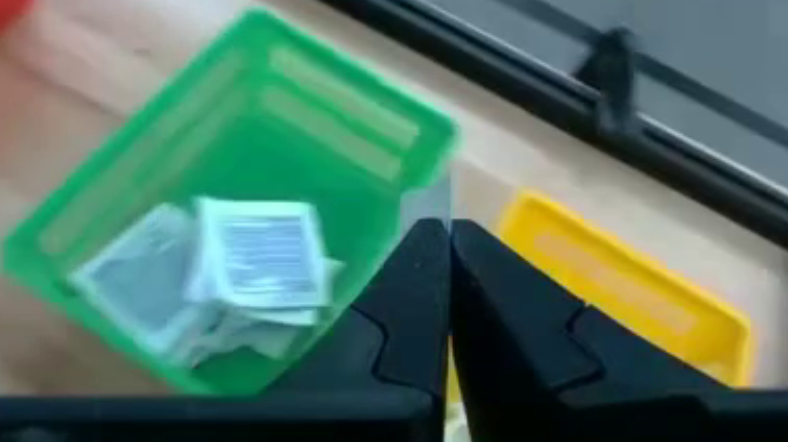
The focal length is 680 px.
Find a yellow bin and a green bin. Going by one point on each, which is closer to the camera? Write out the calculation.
Yellow bin: pixel (616, 278), depth ≈ 29.3 cm
Green bin: pixel (278, 124), depth ≈ 33.9 cm
Comparison: 29.3 < 33.9
Answer: yellow bin
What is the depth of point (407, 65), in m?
0.388
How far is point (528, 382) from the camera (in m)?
0.071
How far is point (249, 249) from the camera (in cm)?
27.8
